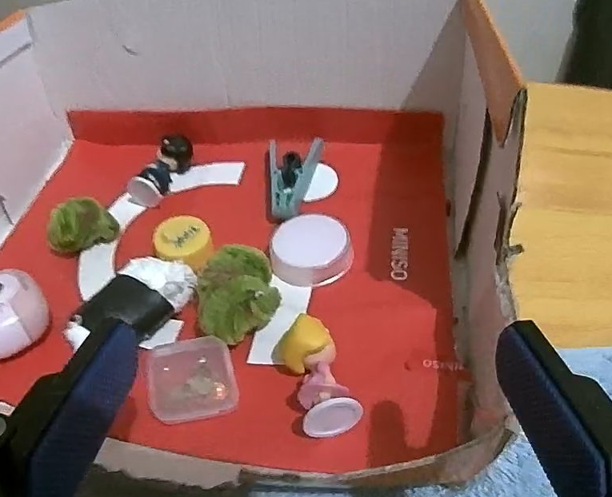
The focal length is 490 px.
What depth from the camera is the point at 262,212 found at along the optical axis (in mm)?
268

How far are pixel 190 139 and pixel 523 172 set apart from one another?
0.698 ft

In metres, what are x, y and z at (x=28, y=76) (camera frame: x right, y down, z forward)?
(-0.184, -0.108, 0.275)

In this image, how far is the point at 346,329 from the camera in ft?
0.681

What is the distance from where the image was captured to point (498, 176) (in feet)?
0.553

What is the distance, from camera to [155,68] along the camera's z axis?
0.281m

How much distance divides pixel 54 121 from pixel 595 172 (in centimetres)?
36.9

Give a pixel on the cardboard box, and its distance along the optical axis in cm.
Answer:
[238,33], 26.0 cm

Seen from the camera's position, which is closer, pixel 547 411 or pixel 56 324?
pixel 547 411

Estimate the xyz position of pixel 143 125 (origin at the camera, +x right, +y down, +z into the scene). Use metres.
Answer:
(-0.107, -0.079, 0.304)

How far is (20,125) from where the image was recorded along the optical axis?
27.5cm

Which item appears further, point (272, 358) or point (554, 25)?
point (554, 25)

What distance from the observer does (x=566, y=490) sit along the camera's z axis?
72 millimetres

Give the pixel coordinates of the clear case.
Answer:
[190,378]

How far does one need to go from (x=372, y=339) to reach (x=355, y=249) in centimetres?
5.5

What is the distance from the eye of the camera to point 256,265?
0.703 feet

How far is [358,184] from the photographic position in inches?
10.77

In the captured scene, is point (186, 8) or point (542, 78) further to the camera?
point (542, 78)

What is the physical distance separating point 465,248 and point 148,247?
161mm
